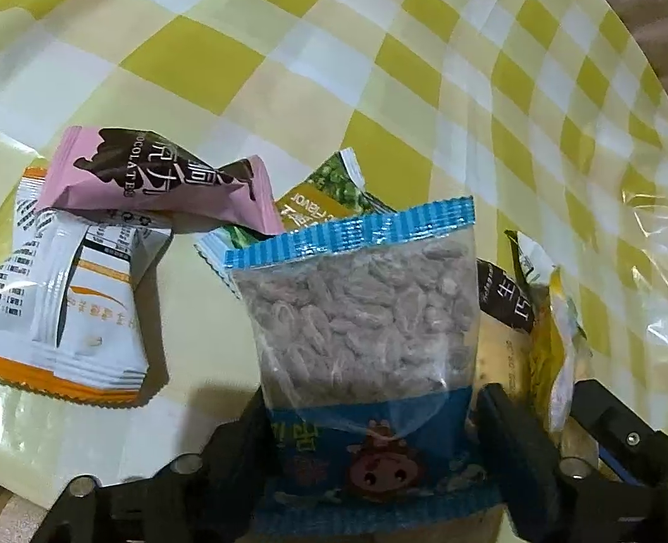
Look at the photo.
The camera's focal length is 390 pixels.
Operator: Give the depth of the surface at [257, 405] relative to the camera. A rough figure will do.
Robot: 10 cm
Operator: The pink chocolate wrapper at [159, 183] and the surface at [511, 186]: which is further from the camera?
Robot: The surface at [511, 186]
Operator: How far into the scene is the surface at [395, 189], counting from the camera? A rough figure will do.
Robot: 19 cm
